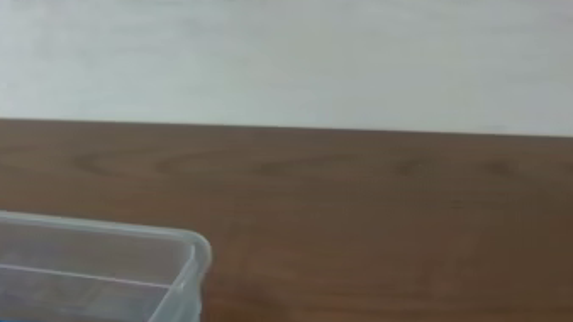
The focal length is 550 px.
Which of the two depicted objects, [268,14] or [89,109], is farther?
[89,109]

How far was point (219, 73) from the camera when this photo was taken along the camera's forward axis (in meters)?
0.617

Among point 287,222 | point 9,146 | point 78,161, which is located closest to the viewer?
point 287,222

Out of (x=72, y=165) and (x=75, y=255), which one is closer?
(x=75, y=255)

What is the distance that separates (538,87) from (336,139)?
0.215 meters

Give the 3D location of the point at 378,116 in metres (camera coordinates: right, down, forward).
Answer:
(0.102, -0.048, 0.599)

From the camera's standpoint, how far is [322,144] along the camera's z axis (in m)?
0.590

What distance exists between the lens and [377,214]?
0.462 metres

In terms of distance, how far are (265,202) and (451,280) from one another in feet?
0.599

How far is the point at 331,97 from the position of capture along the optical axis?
600mm

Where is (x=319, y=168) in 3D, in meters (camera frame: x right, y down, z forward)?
(0.034, 0.008, 0.542)

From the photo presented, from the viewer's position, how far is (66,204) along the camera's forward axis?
1.676 ft

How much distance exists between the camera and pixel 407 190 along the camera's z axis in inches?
19.46

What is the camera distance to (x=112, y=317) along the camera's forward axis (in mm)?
313

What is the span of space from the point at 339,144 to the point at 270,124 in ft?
0.296

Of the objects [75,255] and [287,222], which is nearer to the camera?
[75,255]

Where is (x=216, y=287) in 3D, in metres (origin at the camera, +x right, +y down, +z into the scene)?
(-0.049, 0.090, 0.391)

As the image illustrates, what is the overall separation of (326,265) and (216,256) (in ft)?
0.283

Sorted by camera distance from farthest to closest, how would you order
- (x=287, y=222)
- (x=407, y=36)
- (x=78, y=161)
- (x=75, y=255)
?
(x=78, y=161), (x=407, y=36), (x=287, y=222), (x=75, y=255)

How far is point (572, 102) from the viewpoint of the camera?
546 millimetres

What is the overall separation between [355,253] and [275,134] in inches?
9.48

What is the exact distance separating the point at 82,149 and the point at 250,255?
0.933 ft

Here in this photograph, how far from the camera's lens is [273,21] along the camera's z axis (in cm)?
57.8
